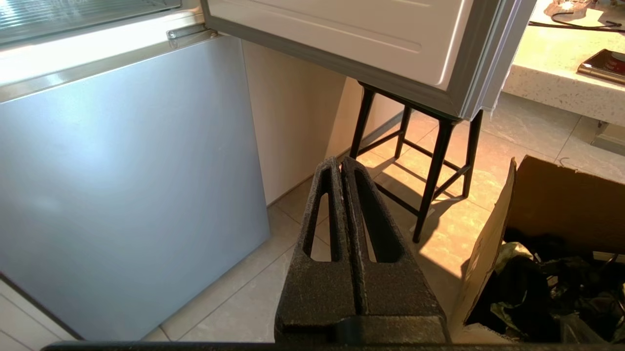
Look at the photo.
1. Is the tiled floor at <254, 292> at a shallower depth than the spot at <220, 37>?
no
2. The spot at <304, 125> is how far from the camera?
Close to 115.8 centimeters.
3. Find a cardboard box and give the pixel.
<536, 205>
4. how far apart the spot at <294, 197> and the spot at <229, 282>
I'd say 43.5 centimeters.
